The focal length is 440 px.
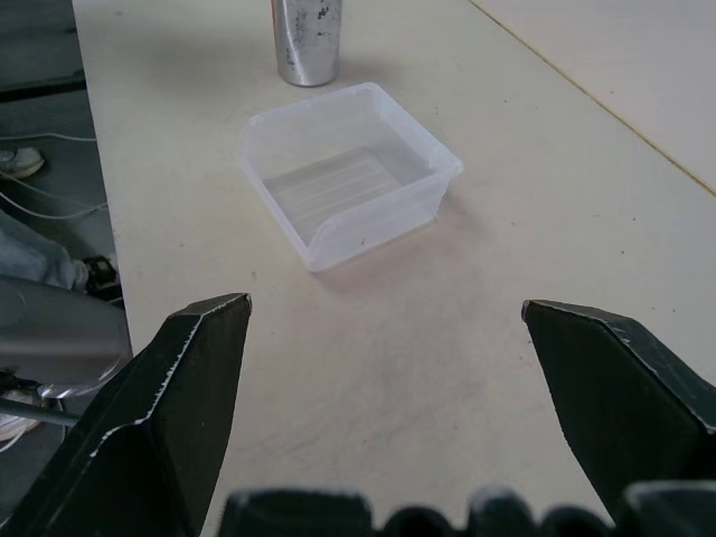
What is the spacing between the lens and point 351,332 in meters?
0.232

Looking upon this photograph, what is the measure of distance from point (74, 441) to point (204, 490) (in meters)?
0.025

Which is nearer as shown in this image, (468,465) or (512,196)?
(468,465)

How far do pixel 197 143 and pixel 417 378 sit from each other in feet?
0.734

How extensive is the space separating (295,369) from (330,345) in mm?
22

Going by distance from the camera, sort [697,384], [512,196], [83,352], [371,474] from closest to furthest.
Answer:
[697,384]
[371,474]
[512,196]
[83,352]

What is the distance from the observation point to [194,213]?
0.900 ft

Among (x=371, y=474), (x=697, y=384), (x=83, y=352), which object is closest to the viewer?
(x=697, y=384)

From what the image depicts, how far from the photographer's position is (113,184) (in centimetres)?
28.4

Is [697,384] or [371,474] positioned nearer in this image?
[697,384]

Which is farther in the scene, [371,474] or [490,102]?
[490,102]

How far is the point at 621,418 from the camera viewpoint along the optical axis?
7.1cm

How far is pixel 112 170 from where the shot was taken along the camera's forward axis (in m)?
0.292

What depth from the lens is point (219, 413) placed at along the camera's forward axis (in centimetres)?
8.2

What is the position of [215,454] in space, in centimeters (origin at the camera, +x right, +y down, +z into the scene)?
(-2.5, 3.3, 7.8)

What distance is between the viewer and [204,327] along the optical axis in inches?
2.98

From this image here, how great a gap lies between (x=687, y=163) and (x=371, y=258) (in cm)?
26.0

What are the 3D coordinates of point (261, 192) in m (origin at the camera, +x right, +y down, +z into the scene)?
(-0.056, -0.046, 0.271)

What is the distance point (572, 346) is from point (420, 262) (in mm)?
179

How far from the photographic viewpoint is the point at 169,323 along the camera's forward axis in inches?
2.96

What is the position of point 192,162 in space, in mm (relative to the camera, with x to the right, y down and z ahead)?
(-110, -72, 302)

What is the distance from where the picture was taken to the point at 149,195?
28.1 centimetres

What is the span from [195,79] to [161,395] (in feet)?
1.182
